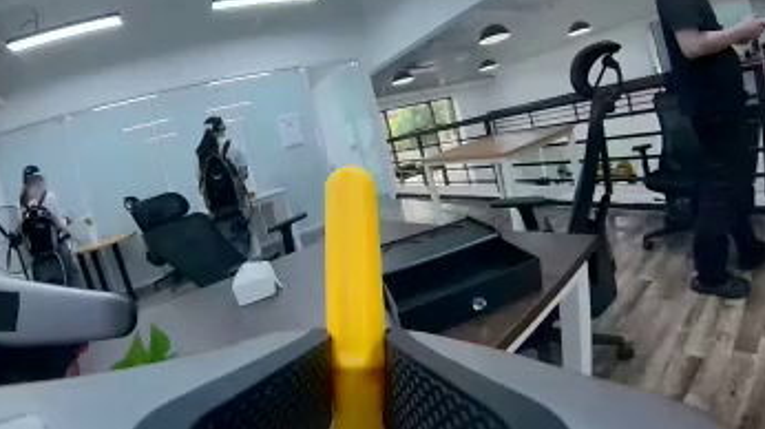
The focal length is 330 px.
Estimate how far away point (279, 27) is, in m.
4.43
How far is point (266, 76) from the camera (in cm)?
433.7
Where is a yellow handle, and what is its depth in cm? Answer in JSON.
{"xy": [350, 200], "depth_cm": 11.6}
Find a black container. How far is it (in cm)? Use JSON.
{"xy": [447, 273], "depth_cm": 58.7}
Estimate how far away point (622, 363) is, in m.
1.01
